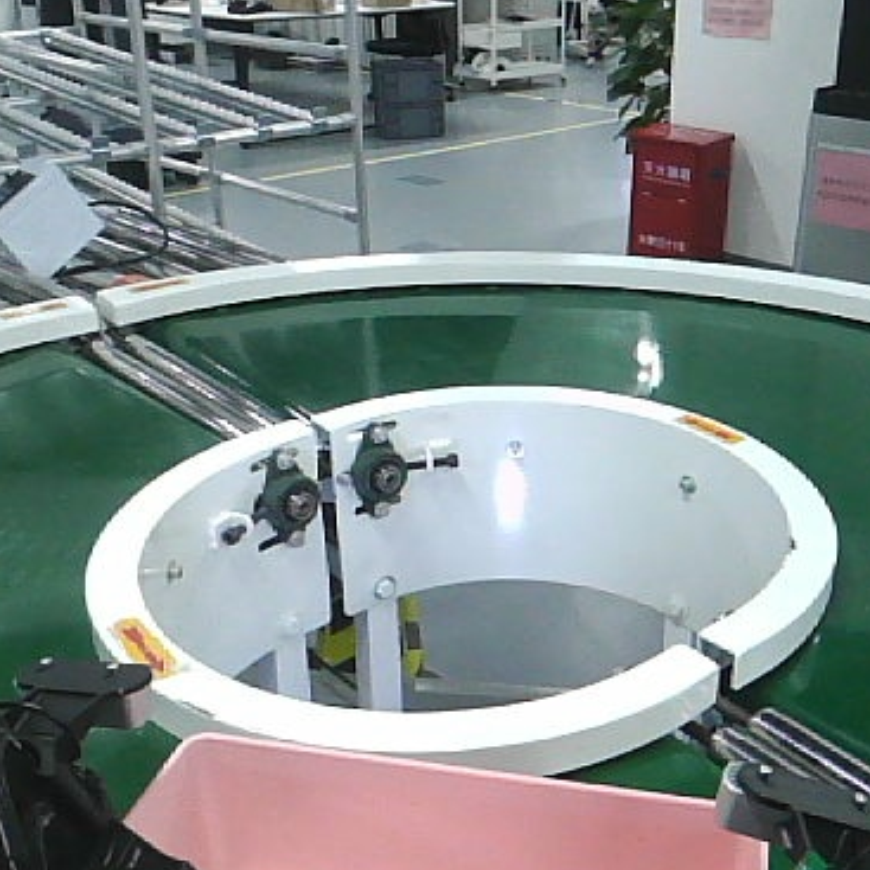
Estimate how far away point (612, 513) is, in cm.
128.8
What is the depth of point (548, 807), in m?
0.63
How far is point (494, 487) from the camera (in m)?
1.30
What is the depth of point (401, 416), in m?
1.25
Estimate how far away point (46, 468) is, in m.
1.21
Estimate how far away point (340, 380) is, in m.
1.41
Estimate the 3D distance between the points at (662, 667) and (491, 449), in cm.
51.5
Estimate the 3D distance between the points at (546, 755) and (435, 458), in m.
0.57
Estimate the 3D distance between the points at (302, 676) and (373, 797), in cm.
64.1
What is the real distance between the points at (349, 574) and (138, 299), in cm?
59.3
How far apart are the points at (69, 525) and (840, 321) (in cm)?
103.9
